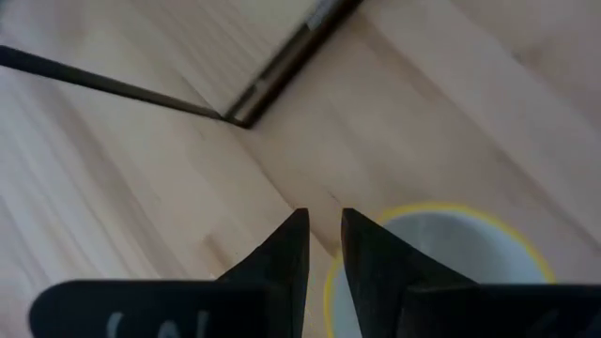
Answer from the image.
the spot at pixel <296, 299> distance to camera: 7 centimetres
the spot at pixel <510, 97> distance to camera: 20 centimetres
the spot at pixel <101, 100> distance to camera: 30 centimetres
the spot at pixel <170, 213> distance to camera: 27 centimetres
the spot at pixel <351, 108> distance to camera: 23 centimetres
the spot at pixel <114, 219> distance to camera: 29 centimetres
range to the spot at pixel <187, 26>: 22 centimetres
